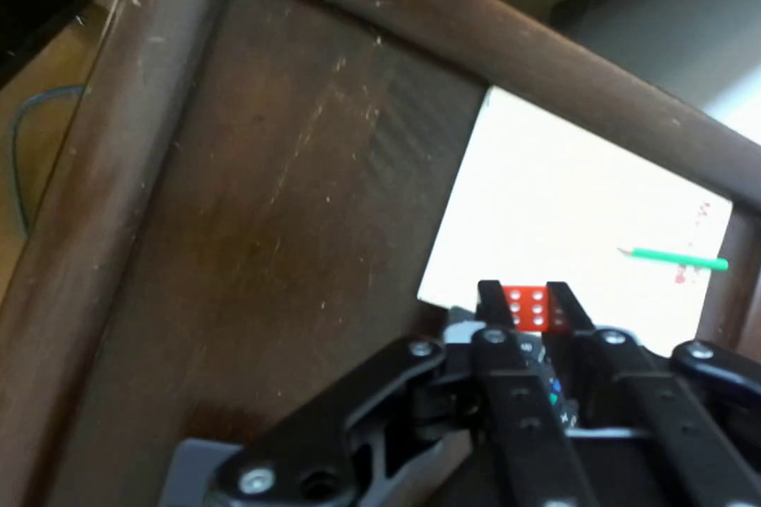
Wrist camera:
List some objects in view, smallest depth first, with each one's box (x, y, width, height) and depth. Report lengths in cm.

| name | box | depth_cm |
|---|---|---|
| white paper | [418, 87, 313, 269] | 30.0 |
| green pencil | [619, 248, 110, 23] | 33.5 |

